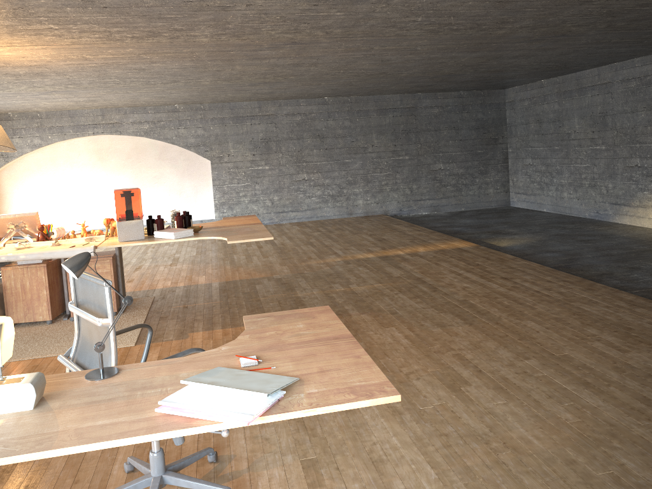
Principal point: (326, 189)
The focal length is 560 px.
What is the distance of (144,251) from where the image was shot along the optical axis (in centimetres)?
905

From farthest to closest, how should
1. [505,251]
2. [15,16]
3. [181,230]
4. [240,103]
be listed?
[240,103], [505,251], [181,230], [15,16]

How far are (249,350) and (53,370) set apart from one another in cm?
269

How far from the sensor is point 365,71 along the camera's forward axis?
26.4 feet

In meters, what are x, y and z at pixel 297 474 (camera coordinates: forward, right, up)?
(2.48, -0.13, -1.26)

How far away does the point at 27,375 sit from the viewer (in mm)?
1653

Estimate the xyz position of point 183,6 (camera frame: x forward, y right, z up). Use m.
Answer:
(4.03, -1.02, 1.31)

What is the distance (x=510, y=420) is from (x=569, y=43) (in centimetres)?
533

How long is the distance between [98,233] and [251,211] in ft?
20.0

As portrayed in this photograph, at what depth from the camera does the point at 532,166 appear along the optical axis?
11585mm

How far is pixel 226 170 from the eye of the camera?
37.0 feet

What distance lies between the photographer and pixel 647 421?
8.99 feet

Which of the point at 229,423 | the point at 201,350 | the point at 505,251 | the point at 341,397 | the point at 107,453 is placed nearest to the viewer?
the point at 229,423

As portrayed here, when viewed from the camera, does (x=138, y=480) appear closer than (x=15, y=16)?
Yes

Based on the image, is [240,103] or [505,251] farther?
[240,103]

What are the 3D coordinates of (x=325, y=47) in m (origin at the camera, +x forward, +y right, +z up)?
(5.98, -0.01, 1.51)

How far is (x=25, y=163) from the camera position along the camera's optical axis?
1082cm

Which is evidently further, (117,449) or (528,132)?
(528,132)

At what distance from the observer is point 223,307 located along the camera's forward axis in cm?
534

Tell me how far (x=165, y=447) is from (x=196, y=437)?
0.52 feet

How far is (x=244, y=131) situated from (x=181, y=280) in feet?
16.9

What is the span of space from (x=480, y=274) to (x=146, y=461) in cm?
415

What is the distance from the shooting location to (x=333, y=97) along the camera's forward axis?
11.5m
